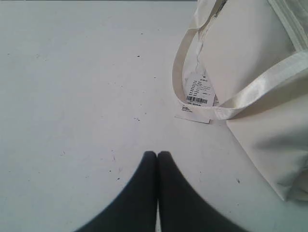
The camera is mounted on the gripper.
A straight line from the barcode located at (196, 100) to the spot at pixel (212, 211) would be 30 centimeters long.
Given the spot at pixel (223, 198) and the barcode located at (196, 100), the farther one from the lens is the barcode located at (196, 100).
From the viewpoint of this photo, the spot at pixel (194, 71) is 41 centimeters away.
